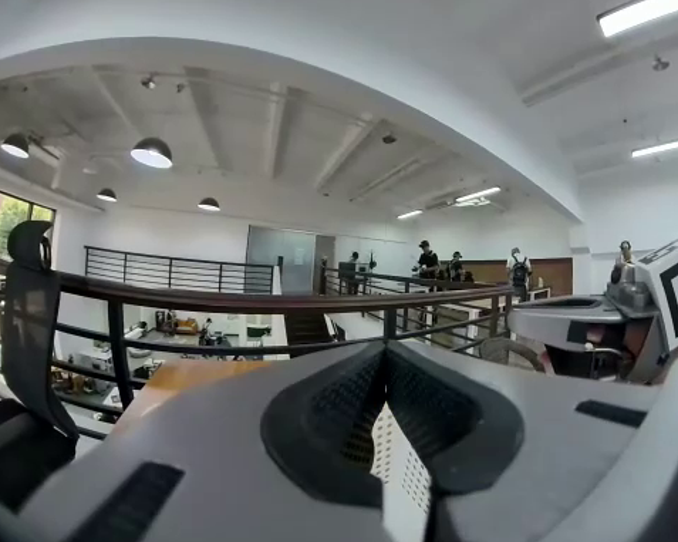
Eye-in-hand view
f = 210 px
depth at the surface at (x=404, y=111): 1.070 m
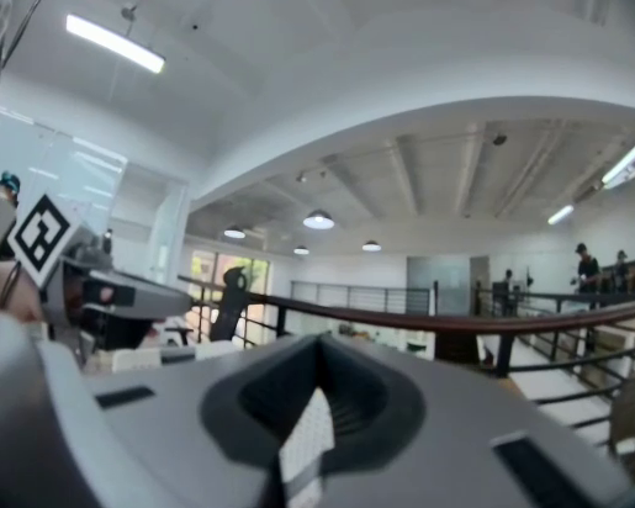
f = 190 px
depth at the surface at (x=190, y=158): 2.378 m
